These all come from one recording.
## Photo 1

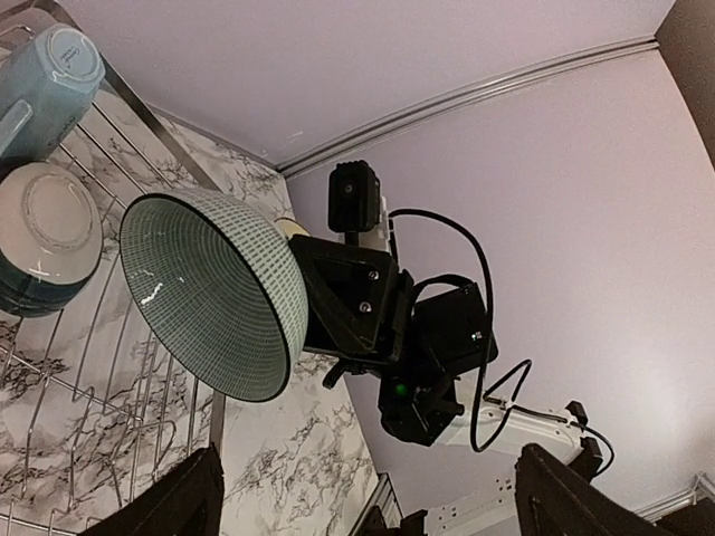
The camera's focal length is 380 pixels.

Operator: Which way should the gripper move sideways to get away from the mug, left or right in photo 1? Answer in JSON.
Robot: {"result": "right"}
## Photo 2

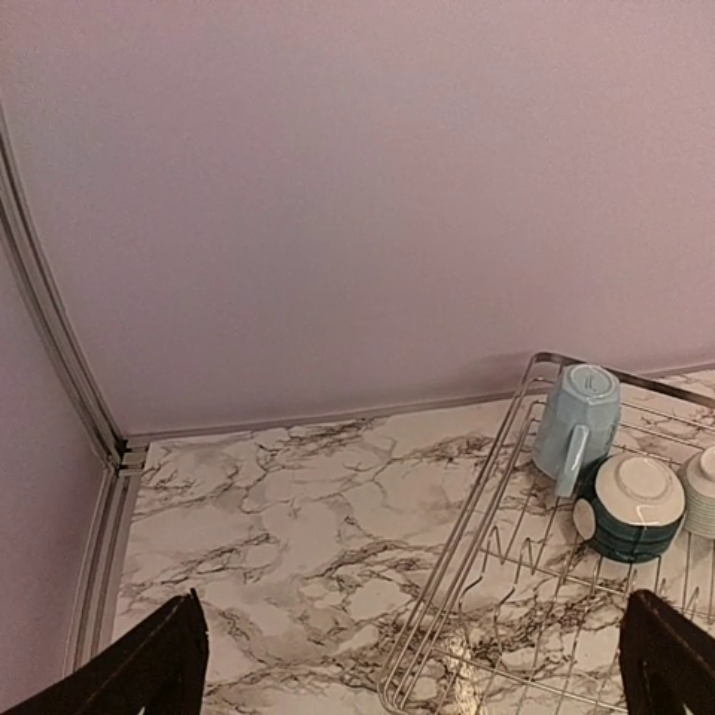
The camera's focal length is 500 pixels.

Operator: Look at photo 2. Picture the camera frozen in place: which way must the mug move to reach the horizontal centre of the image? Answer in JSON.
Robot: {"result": "left"}
